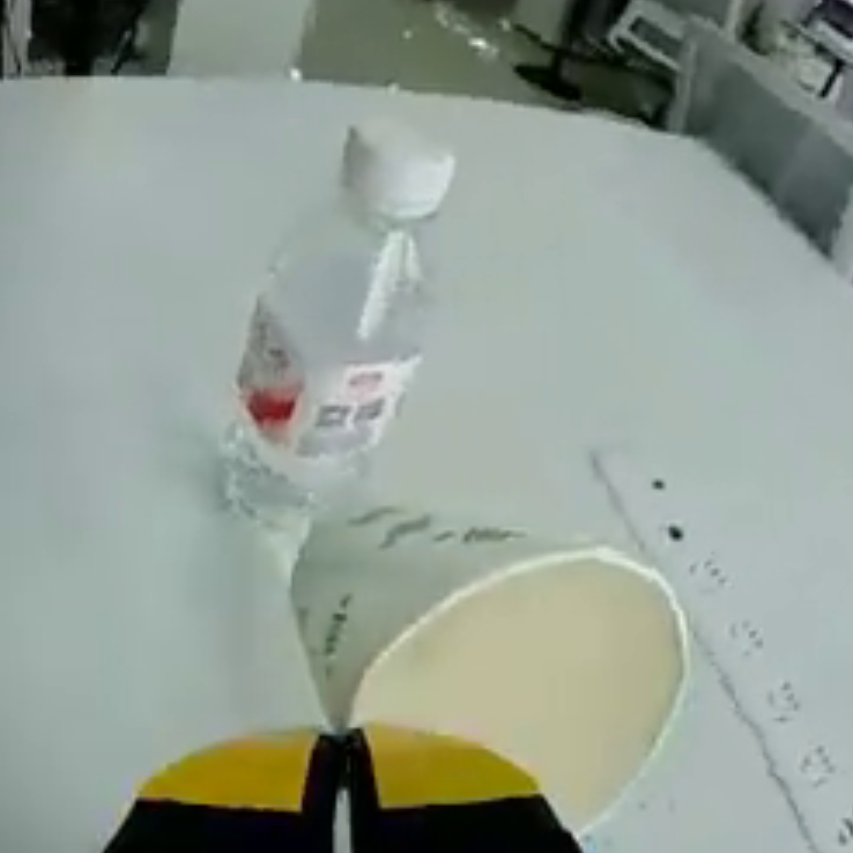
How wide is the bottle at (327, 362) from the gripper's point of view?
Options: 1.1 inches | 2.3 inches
2.3 inches
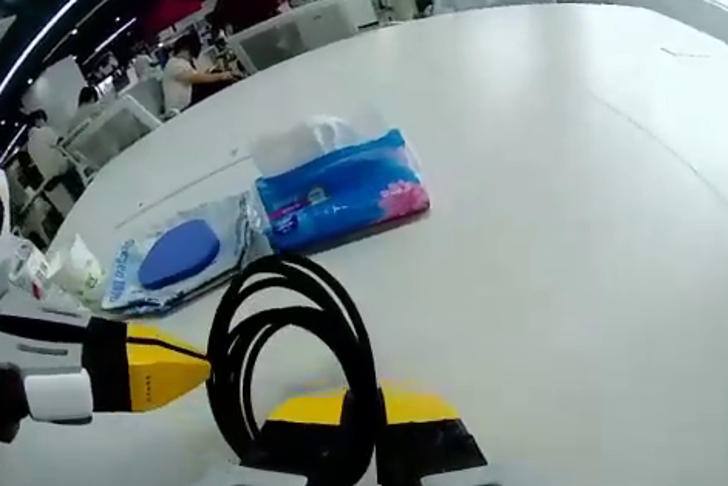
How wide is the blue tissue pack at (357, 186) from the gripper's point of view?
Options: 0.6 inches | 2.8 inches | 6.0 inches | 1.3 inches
2.8 inches
